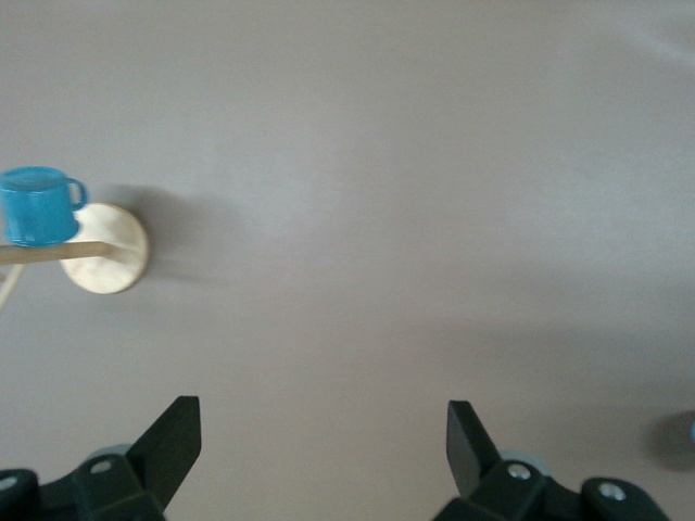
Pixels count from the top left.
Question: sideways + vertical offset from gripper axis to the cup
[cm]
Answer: 32.3 left, then 10.7 up

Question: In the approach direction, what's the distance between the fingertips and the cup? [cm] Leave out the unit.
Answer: 29.4

